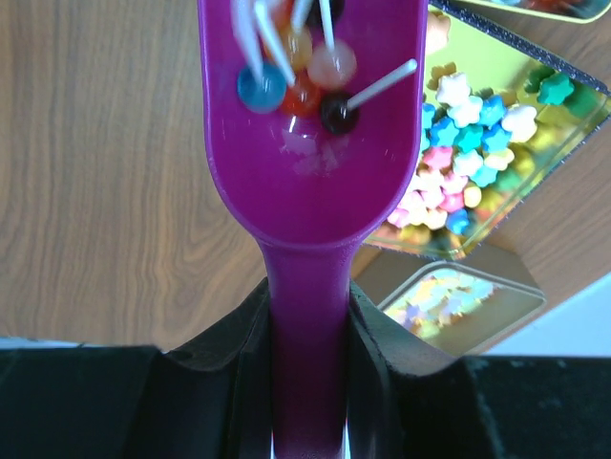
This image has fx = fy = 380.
Q: The surface at (448, 230) farther than the surface at (158, 70) by? [cm]
A: The gap is 11.6 centimeters.
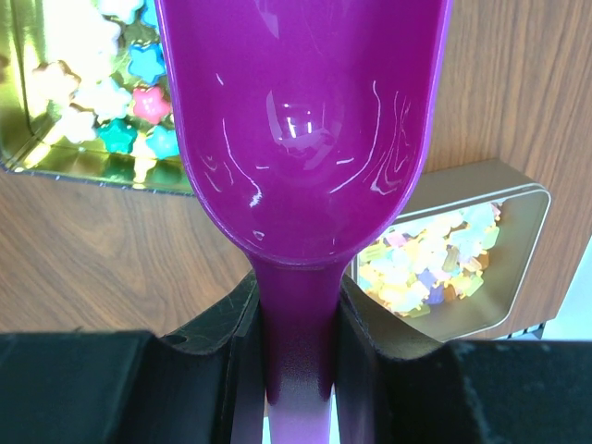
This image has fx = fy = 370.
Q: The surface at (450, 154) farther than the surface at (348, 367) by? [cm]
A: The gap is 25.0 centimeters.
